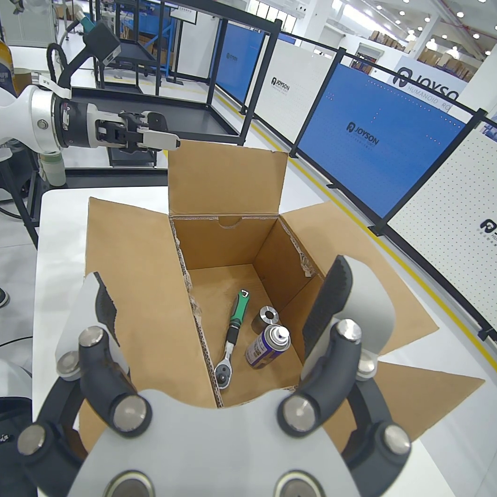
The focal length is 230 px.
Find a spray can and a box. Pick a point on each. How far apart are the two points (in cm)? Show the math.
Spray can: at (273, 340), depth ≈ 33.7 cm
Box: at (172, 273), depth ≈ 30.5 cm
Difference in the image plane ≈ 17.4 cm
Depth difference = 33.7 - 30.5 = 3.2 cm
Straight-line distance = √(difference in the image plane² + depth difference²) = √(17.4² + 3.2²) = 17.7 cm
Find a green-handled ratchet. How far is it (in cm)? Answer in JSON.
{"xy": [223, 372], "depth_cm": 36.4}
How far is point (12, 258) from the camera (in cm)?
97.8
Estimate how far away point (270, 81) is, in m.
2.994
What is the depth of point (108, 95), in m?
0.851
